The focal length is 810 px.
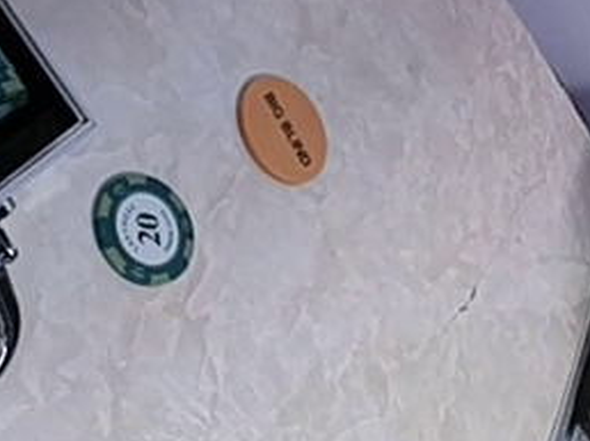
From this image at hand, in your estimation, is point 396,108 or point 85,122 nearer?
point 85,122

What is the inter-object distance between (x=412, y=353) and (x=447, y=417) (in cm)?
3.6

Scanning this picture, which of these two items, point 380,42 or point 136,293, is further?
point 380,42

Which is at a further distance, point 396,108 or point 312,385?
point 396,108

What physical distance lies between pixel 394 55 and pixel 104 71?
0.623 ft

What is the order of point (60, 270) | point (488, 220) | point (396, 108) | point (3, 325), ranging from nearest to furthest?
point (3, 325), point (60, 270), point (396, 108), point (488, 220)

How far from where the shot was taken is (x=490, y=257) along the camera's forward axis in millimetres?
433

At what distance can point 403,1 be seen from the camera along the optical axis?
45.2 centimetres

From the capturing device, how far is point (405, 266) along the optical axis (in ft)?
1.239

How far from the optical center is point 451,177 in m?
0.430

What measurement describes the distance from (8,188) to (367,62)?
0.240 metres

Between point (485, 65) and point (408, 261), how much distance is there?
18.1 centimetres

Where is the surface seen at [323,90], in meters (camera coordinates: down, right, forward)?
(-0.061, 0.013, 0.375)

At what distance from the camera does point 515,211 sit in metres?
0.470

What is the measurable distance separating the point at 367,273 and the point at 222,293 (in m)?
0.084

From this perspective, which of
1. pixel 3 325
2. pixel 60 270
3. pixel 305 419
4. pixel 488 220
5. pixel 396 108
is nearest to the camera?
pixel 3 325

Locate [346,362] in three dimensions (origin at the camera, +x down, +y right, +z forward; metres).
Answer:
(0.059, 0.021, 0.331)

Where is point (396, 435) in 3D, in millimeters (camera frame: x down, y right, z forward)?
(93, 43, 339)

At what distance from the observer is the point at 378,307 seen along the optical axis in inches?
13.96

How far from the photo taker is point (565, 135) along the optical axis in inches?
21.96

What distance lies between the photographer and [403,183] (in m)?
0.395

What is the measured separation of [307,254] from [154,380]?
0.095 metres

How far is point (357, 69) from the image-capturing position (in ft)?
1.311
